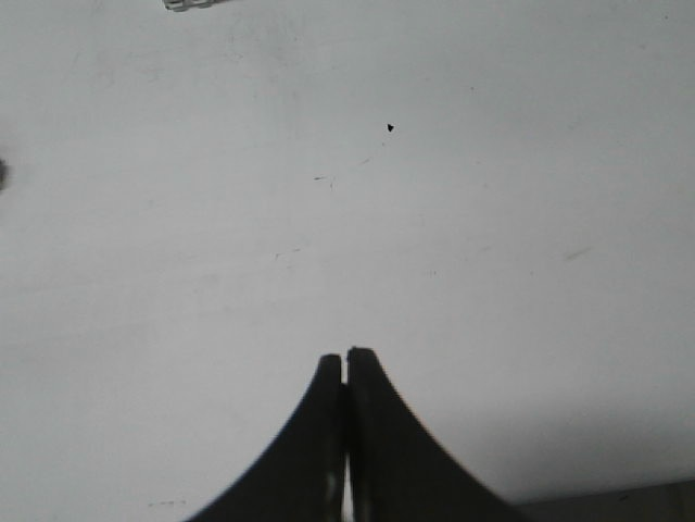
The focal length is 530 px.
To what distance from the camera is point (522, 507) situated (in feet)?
0.903

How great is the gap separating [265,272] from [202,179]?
7.6 centimetres

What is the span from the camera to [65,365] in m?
0.313

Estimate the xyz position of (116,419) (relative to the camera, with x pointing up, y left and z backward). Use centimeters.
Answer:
(-9.5, 12.7, -30.2)

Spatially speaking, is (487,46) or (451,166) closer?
(451,166)

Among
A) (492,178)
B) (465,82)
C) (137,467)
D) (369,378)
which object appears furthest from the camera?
(465,82)

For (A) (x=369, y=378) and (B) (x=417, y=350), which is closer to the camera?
(A) (x=369, y=378)

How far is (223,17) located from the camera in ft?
1.254

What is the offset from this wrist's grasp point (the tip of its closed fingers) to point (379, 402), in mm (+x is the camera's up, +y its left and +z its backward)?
(6, -3, 27)

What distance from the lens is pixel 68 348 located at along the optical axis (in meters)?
0.316

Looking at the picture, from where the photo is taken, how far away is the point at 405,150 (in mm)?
342

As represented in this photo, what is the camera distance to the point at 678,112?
340 mm

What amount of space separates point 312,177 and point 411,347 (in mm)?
122

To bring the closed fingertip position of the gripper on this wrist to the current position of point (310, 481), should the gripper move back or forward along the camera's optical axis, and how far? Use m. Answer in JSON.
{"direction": "back", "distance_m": 0.048}

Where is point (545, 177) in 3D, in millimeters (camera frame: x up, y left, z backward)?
(44, -124, -332)

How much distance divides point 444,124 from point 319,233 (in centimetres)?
10.8

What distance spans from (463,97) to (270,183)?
0.138 meters

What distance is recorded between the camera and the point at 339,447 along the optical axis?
81 millimetres

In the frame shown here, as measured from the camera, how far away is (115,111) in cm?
36.4

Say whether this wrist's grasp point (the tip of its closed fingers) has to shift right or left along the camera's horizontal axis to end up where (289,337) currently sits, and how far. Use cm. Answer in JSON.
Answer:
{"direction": "left", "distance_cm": 3.5}

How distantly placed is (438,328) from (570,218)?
10.5cm

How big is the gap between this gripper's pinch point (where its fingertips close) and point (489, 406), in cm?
19.8

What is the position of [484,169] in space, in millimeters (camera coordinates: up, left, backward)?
(50, -88, -336)

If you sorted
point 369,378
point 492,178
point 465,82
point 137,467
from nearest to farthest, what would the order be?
point 369,378, point 137,467, point 492,178, point 465,82

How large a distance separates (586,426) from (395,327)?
11.2cm

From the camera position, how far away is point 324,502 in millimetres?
64

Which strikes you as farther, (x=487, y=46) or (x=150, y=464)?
(x=487, y=46)
